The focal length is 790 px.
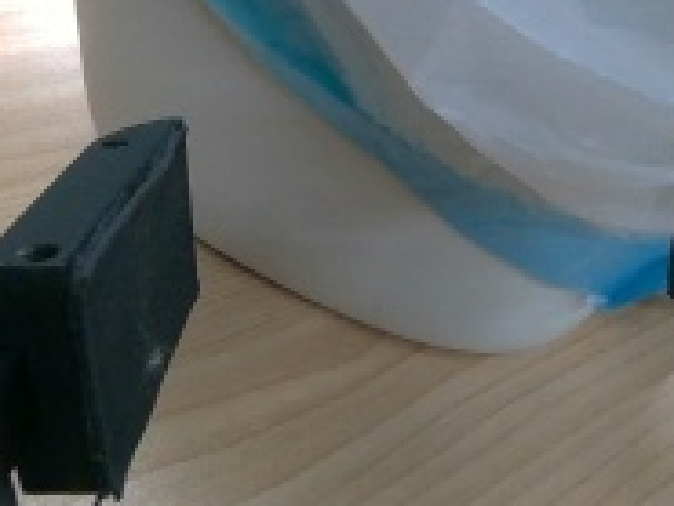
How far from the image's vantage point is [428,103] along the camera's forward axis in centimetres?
11.6

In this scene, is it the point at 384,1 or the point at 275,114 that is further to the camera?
the point at 275,114

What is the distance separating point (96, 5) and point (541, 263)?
126 mm

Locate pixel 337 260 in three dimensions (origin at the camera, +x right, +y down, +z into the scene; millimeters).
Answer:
(0, 2, 206)

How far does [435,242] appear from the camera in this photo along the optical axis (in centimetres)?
18.7

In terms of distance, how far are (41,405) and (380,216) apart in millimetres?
116

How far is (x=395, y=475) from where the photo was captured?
201mm

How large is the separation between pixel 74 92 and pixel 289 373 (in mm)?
127

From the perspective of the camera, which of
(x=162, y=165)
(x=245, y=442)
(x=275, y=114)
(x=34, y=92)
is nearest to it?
(x=162, y=165)

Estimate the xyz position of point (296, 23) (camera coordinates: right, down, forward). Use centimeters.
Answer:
(-0.8, -4.5, 15.2)

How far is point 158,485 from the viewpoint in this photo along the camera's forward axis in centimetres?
19.1

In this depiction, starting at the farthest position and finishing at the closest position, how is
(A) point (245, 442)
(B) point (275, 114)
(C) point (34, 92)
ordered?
(C) point (34, 92)
(A) point (245, 442)
(B) point (275, 114)

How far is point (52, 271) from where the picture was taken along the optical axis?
0.075 m

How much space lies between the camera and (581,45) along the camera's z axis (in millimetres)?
109

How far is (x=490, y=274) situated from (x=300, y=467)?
0.217ft

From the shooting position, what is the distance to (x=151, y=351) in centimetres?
9.7

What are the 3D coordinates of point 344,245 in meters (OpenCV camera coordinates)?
(0.002, -0.002, 0.201)

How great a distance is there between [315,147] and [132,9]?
2.12 inches

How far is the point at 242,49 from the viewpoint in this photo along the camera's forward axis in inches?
6.60

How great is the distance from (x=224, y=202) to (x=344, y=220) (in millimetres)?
38

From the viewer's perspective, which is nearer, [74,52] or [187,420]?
[187,420]

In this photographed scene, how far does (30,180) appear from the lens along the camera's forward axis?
0.793 ft

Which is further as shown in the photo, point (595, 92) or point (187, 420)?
point (187, 420)
